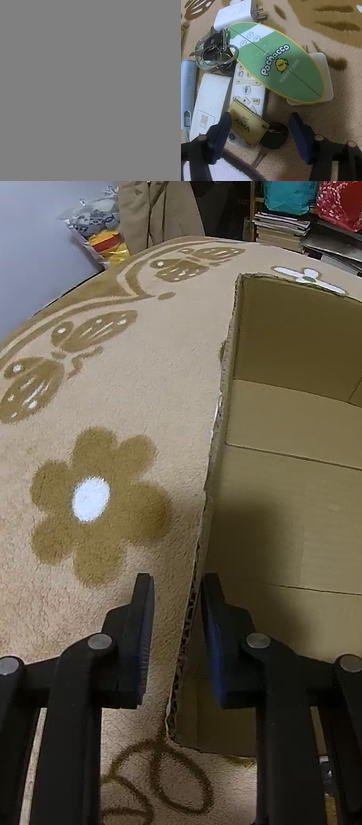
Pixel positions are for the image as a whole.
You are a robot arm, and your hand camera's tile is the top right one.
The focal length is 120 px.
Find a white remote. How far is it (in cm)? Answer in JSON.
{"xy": [247, 90], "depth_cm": 12.8}
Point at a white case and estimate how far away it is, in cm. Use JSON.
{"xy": [210, 102], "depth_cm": 14.2}
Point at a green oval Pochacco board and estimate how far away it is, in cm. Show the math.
Location: (276, 63)
Opposite edges: (260, 83), (292, 40)
Size in pixels = sqrt((292 - 260)^2 + (83 - 40)^2) = 54 px
True size: about 5.3 cm
Distance = focal length * true size / size in pixels = 120 * 5.3 / 54 = 11.8 cm
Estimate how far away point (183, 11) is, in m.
0.245
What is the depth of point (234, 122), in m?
0.122
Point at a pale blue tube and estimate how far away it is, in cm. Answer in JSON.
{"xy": [185, 90], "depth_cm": 15.2}
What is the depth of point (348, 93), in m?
0.105
